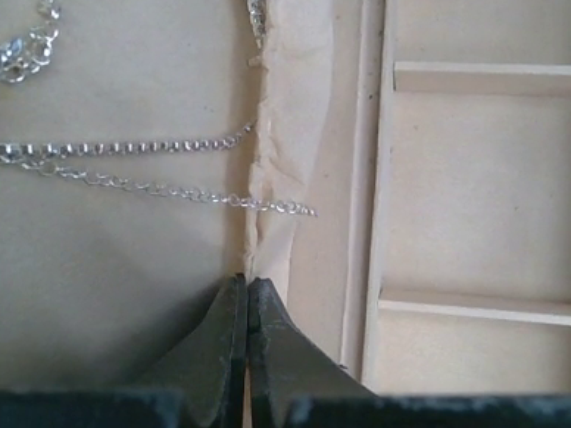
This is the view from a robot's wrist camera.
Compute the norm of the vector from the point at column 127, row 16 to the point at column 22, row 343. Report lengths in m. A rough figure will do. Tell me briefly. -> Around 0.07 metres, point to point.
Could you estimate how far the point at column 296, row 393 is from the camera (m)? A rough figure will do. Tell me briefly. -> 0.08 metres from the camera.
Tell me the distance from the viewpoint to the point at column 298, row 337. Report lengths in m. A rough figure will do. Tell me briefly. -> I'd say 0.10 metres.
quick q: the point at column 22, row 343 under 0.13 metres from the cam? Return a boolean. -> True
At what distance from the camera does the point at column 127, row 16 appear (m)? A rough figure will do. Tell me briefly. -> I'd say 0.11 metres.
